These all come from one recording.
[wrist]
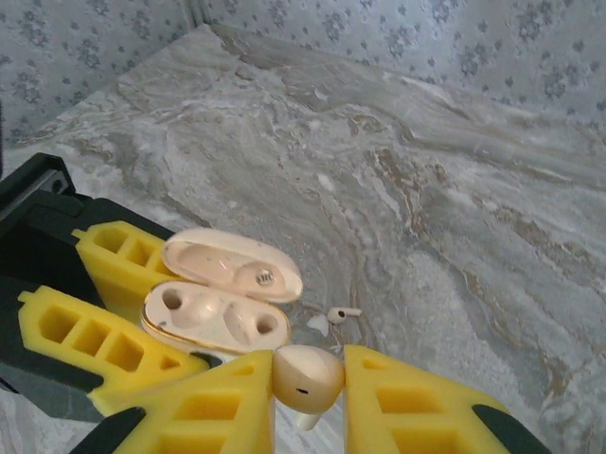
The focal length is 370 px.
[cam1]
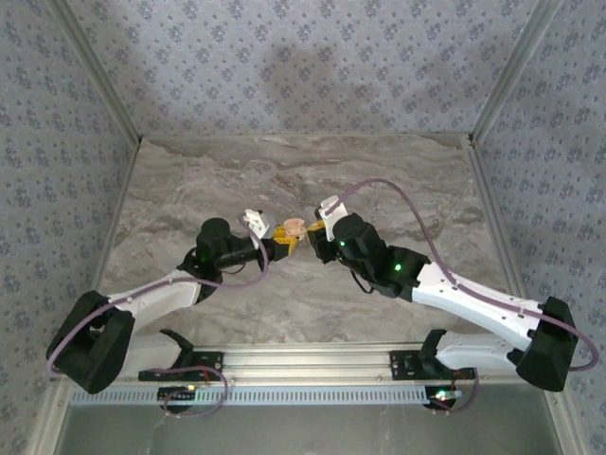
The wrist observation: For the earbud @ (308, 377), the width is eighteen millimetres.
